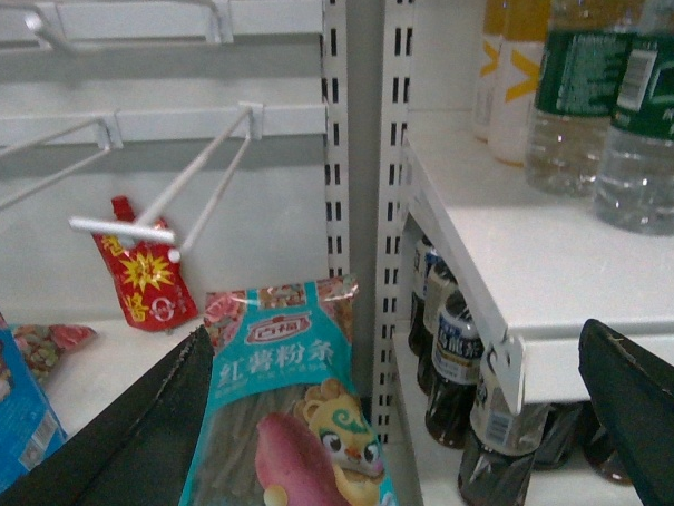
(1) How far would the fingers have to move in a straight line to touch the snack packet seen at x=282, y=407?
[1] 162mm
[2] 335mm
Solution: 2
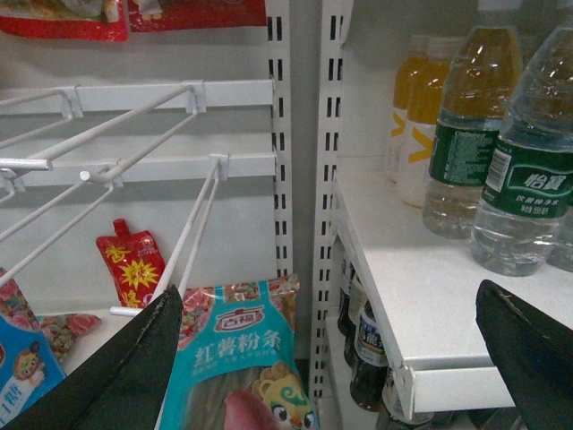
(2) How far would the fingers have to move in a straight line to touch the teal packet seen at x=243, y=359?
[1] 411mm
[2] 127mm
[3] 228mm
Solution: 1
